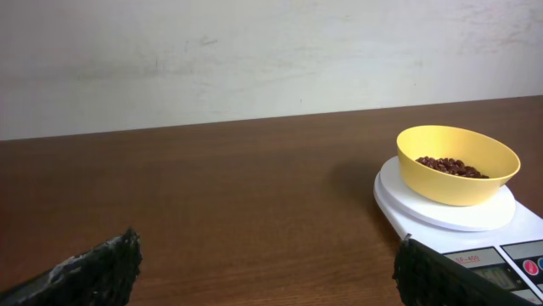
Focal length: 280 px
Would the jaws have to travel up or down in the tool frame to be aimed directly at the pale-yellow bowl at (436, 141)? Down.
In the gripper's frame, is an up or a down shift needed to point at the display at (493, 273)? Down.
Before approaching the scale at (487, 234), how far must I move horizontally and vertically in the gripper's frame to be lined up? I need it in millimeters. Right: 222 millimeters and down: 126 millimeters.
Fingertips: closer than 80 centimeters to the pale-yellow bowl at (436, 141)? Yes.
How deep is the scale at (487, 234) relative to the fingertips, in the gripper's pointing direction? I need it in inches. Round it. 6 inches.
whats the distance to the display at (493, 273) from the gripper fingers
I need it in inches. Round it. 10 inches.
